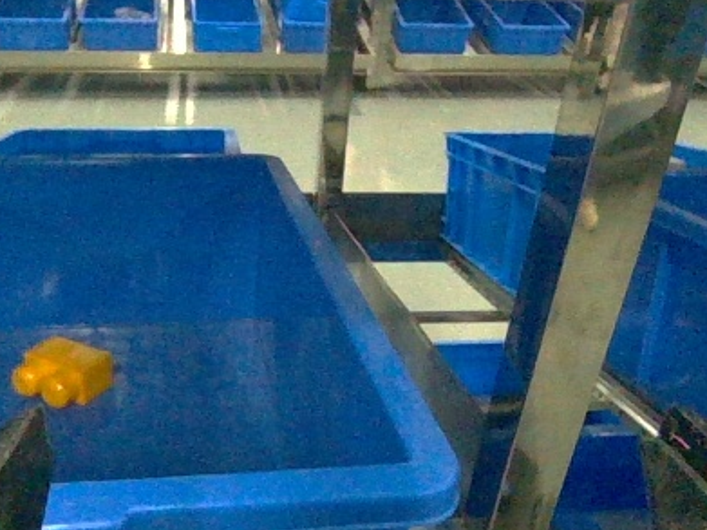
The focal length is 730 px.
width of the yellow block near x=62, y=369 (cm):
7.2
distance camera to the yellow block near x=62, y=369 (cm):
58.0
